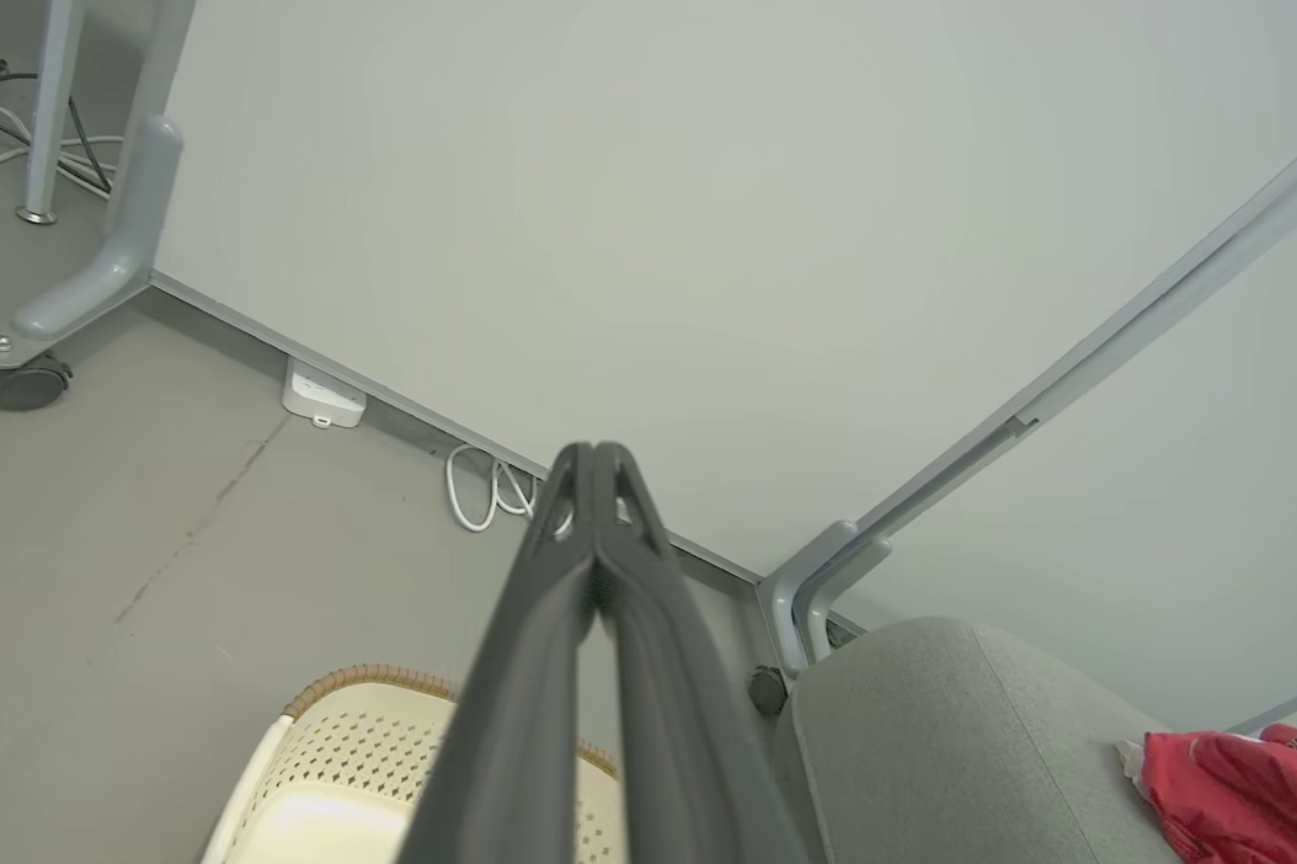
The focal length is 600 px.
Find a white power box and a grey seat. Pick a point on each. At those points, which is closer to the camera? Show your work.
White power box: at (319, 398), depth ~ 73.5 cm
Grey seat: at (941, 752), depth ~ 53.3 cm
Comparison: 53.3 < 73.5
Closer to the camera: grey seat
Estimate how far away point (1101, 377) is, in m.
0.739
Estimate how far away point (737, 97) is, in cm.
56.2
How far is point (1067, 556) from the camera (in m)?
0.922
